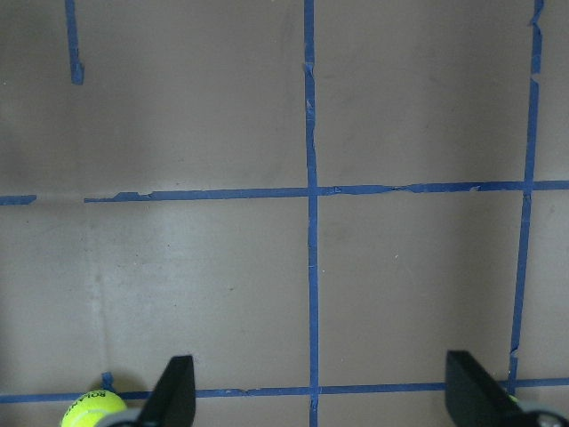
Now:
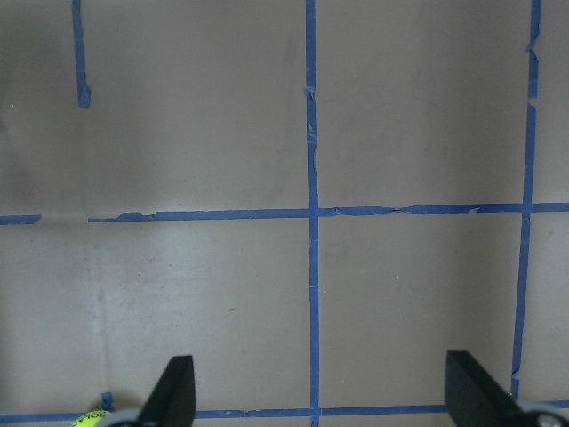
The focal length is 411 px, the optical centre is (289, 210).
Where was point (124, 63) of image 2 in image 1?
[118, 39]
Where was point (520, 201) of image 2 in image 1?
[521, 179]
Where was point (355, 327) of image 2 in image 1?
[354, 307]
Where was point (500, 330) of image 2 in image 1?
[500, 309]
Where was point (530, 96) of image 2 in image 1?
[533, 71]
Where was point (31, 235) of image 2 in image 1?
[27, 215]
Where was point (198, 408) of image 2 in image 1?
[198, 387]
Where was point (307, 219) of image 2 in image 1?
[306, 198]
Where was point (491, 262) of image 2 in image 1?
[491, 241]
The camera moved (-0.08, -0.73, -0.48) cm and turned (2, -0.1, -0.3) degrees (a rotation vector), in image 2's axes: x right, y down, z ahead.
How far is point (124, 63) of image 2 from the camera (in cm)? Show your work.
Match in image 1: (118, 39)
Lens distortion: small
Without the rotation = (118, 39) rotated by (-2, 0.1, 0.3) degrees = (122, 55)
Shift in y = 55 - 63 = -8 px, too small to triangulate
Estimated depth: about 43.3 cm
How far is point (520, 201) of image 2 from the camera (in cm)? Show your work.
Match in image 1: (521, 179)
Lens distortion: small
Without the rotation = (521, 179) rotated by (-2, 0.1, 0.3) degrees = (522, 195)
Shift in y = 195 - 201 = -6 px, too small to triangulate
Estimated depth: about 45.7 cm
